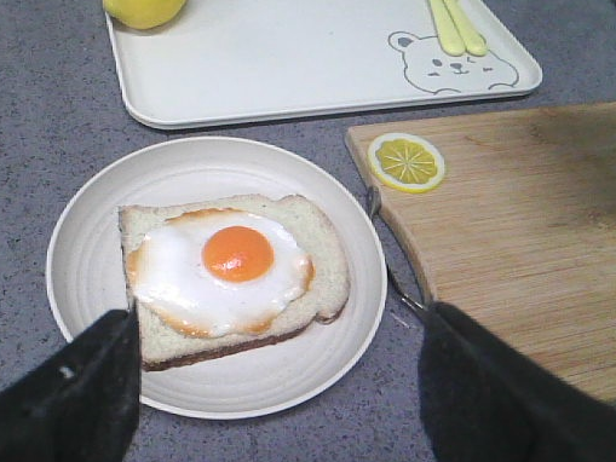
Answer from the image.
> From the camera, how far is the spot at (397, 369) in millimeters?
355 mm
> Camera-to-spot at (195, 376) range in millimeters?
325 mm
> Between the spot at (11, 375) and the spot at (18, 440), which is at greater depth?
the spot at (11, 375)
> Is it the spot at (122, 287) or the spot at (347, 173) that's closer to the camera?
the spot at (122, 287)
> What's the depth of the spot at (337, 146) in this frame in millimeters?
465 mm
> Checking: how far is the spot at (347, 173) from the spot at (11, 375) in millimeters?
261 mm
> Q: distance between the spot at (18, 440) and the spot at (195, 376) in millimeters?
263 mm
